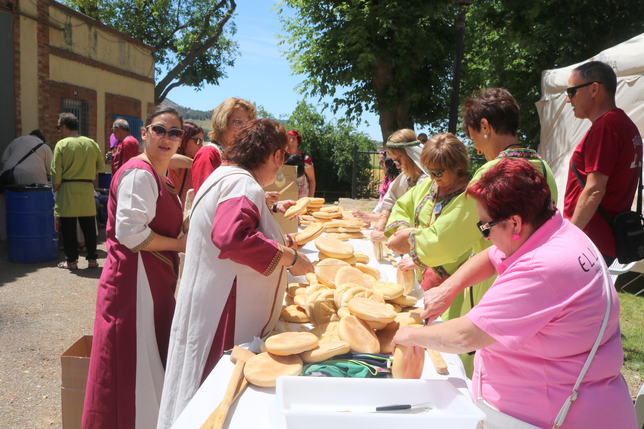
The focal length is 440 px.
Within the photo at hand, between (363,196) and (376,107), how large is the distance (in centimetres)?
379

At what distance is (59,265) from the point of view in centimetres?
606

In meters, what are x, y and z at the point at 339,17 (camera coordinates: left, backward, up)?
(-0.51, -12.68, 5.65)

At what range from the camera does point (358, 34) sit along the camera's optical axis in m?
11.6

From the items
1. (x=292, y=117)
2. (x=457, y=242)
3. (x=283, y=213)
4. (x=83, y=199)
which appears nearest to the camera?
(x=457, y=242)

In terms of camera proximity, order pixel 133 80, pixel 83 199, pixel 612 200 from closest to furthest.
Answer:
pixel 612 200
pixel 83 199
pixel 133 80

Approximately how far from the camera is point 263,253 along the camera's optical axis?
5.55 feet

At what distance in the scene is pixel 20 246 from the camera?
241 inches

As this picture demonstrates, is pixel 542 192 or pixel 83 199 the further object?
pixel 83 199

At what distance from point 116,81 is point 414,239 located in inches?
439

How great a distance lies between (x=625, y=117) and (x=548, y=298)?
2.09 metres

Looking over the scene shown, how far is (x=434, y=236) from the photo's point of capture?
2.06 m

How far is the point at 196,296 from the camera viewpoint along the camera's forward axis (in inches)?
72.3

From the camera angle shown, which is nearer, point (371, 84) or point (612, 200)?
point (612, 200)

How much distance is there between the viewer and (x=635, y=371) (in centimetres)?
352

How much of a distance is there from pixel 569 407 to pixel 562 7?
1102cm

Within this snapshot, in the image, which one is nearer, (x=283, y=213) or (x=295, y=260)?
(x=295, y=260)

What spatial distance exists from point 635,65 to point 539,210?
18.2 ft

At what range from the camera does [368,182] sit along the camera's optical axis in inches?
620

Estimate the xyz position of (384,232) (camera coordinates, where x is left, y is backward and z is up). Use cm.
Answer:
(-38, -271, -11)

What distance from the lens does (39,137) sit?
6980 mm

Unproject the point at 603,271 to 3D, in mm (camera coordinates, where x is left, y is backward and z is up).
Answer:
(-801, -1263, -164)

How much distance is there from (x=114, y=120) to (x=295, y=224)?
28.3 feet
